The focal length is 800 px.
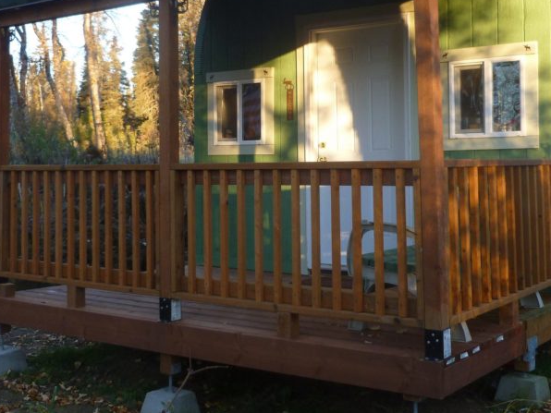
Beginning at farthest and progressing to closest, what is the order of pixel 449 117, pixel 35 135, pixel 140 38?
1. pixel 140 38
2. pixel 35 135
3. pixel 449 117

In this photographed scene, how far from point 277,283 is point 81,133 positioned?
3117 cm

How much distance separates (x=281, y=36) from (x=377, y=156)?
139 centimetres

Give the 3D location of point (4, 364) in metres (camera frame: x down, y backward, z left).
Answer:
(1.22, -6.40, 2.10)

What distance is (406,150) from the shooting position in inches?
254

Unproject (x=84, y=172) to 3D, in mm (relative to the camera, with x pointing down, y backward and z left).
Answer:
(-251, -5865, 1384)

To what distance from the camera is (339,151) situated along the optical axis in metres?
6.81

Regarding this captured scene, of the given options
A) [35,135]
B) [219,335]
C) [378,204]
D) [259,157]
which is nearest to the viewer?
[378,204]

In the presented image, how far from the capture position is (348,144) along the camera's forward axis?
6.79 meters

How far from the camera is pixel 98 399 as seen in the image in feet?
19.0

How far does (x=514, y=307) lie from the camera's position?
4.89 metres

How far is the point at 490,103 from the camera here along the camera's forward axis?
585 cm

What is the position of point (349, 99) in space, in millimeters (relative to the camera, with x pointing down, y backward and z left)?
(-911, -6753, -632)

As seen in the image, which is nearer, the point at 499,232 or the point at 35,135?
the point at 499,232

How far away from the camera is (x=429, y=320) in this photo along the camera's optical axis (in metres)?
4.14

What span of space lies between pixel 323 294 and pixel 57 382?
8.67ft

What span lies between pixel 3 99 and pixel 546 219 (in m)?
4.14

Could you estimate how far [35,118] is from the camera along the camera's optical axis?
24.3 meters

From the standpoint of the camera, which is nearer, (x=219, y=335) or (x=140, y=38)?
(x=219, y=335)

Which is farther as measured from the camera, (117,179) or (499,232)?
(117,179)

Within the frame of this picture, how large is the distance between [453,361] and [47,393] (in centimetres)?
315

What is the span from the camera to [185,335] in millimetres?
5252

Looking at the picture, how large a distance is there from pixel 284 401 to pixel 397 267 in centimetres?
124
